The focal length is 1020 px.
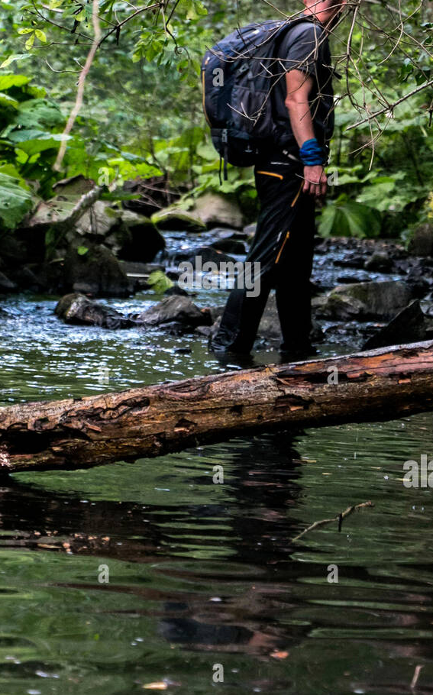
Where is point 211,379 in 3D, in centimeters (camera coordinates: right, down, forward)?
(-2, 12, 394)

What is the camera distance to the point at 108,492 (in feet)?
13.4

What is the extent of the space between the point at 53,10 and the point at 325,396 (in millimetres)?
2014

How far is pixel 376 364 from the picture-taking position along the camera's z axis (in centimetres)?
395

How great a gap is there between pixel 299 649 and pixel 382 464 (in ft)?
7.76

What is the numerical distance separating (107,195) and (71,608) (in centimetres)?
1061

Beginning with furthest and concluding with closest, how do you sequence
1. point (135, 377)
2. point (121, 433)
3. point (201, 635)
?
point (135, 377) > point (121, 433) > point (201, 635)

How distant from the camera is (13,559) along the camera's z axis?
3121 millimetres

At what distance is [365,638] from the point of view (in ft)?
8.52

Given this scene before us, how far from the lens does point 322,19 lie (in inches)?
229

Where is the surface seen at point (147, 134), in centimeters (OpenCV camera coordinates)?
(-157, -481, 2298)

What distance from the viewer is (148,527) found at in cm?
358

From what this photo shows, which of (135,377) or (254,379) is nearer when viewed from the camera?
(254,379)

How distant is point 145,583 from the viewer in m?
2.95

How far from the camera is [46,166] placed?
12274mm

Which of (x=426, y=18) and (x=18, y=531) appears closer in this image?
(x=18, y=531)

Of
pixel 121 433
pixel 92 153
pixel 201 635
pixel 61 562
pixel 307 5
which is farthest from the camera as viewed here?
pixel 92 153

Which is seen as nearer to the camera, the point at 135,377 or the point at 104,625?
the point at 104,625

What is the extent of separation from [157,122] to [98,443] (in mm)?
19734

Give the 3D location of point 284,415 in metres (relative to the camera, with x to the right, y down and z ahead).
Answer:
(0.26, 0.26, 3.89)

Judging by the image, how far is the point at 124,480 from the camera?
4.30 m

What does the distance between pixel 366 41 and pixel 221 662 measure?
2715mm

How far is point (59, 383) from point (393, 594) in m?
3.74
